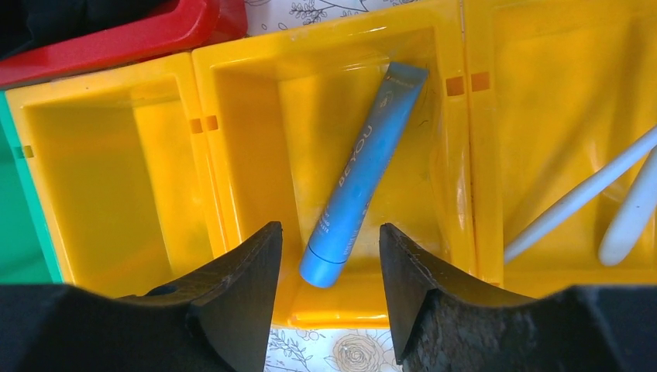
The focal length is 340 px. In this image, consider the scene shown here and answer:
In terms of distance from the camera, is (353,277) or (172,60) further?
(353,277)

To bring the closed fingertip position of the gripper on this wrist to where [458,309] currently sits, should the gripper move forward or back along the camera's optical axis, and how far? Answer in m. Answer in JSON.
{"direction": "back", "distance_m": 0.093}

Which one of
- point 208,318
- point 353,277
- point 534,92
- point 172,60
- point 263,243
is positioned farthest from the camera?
point 353,277

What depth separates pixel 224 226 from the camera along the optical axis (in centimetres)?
17.1

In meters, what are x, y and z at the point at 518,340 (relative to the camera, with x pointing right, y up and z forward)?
(0.025, -0.020, 0.044)

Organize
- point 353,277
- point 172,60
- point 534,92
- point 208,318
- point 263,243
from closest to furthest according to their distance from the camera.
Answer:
point 208,318, point 263,243, point 172,60, point 534,92, point 353,277

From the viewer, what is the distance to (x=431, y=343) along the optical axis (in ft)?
0.237

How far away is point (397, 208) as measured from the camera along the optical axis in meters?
0.227

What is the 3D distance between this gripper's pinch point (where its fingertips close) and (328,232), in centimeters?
6.0

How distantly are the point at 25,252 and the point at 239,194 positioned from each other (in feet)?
0.815

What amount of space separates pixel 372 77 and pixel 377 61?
1.0cm

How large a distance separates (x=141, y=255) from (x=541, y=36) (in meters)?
0.302

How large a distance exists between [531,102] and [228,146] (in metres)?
0.173

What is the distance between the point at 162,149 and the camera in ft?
0.848

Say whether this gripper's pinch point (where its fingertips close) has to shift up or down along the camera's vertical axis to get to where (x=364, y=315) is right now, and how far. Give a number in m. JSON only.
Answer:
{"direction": "down", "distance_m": 0.058}

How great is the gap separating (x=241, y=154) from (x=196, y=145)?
2.2cm

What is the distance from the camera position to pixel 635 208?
0.547 feet

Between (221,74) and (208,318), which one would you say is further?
(221,74)

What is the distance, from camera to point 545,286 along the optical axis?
0.669 feet

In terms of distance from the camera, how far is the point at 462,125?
136mm

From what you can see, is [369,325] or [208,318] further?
[369,325]

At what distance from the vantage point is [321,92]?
22.0 cm

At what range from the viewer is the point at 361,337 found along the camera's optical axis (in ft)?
0.846

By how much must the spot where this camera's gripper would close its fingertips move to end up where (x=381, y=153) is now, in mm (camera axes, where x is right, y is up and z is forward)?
(29, 38, 39)

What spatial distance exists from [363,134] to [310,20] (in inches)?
3.32

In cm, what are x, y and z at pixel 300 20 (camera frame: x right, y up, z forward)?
(-2.0, 10.9, 21.5)

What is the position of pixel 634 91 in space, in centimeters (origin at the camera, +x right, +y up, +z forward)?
(16.5, 5.3, 18.1)
